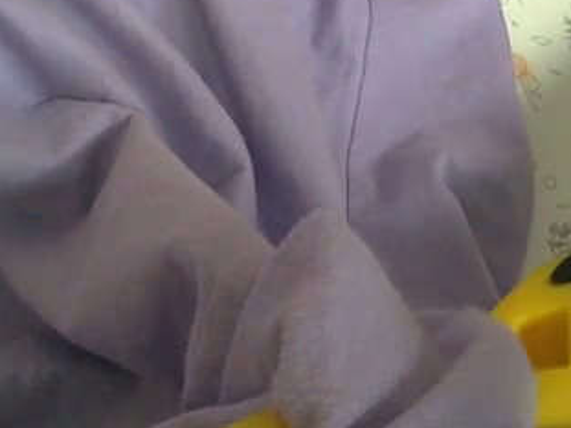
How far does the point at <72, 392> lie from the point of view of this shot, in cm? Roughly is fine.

20 cm

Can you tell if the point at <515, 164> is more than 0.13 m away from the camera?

Yep

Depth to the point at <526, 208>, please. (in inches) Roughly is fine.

11 in

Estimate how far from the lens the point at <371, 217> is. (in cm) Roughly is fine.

25 cm

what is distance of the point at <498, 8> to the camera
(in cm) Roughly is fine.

30 cm

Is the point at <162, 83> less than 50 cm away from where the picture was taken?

Yep

